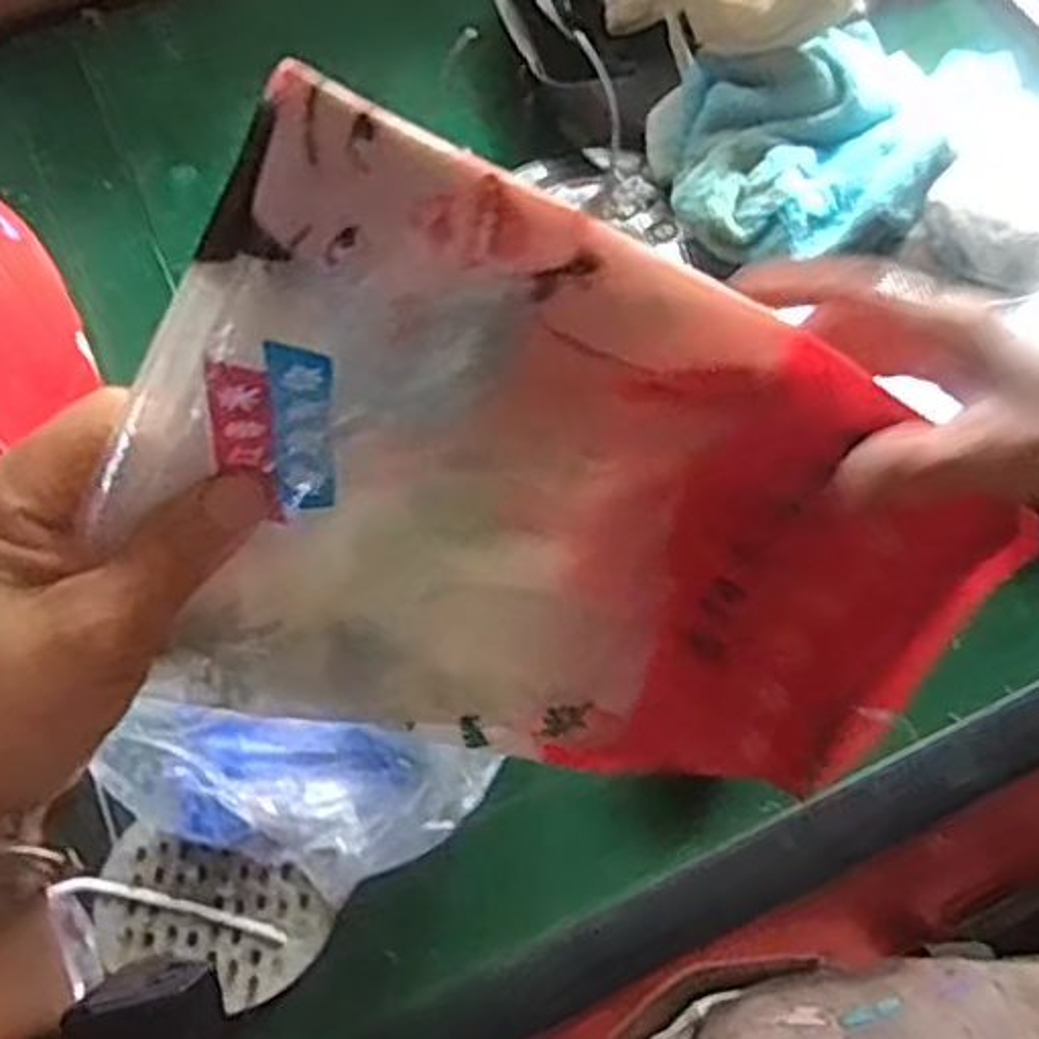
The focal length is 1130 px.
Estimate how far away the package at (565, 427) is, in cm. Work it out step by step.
Endpoints: (161, 327), (900, 714)
True size ≈ 25.9 cm
Apparent size = √((900 - 161)² + (714 - 327)²) = 834 px
Distance = focal length · true size / apparent size = 1130 · 25.9 / 834 = 35.1 cm
